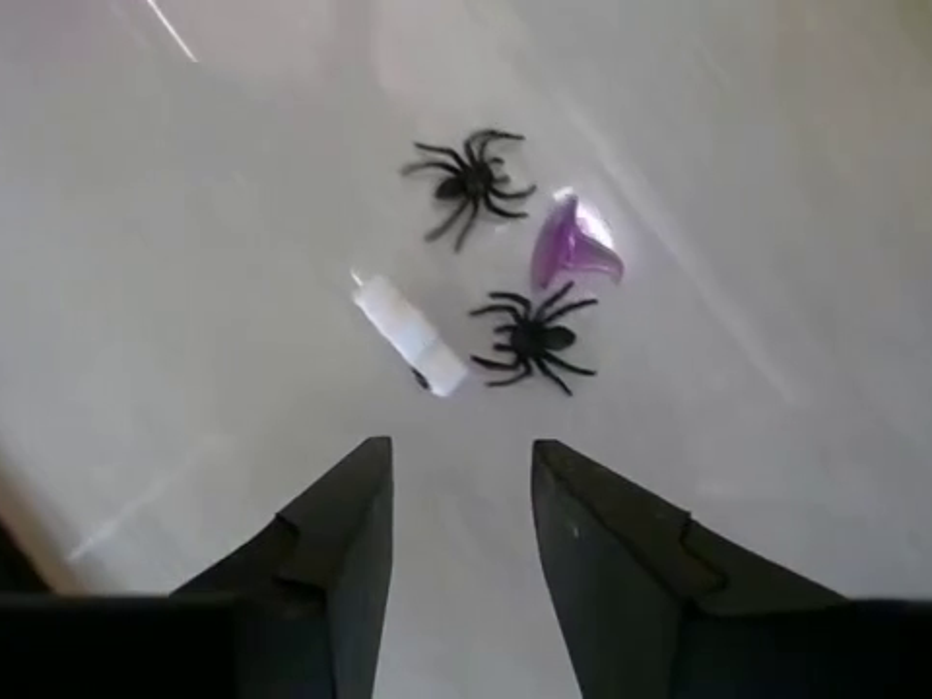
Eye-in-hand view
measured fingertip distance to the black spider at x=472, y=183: 8 centimeters
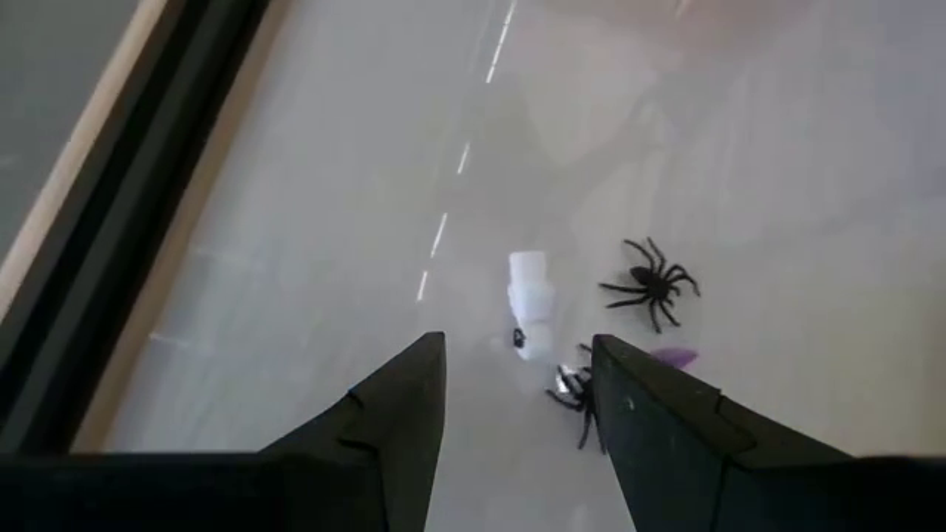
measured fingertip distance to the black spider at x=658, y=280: 8 centimeters
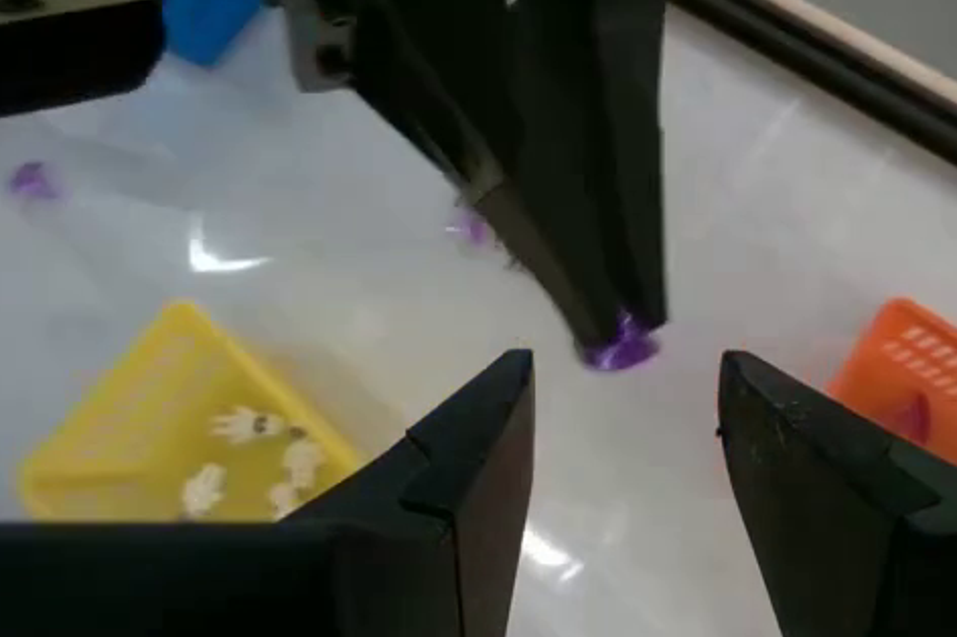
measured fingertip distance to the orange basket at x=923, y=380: 25 centimeters
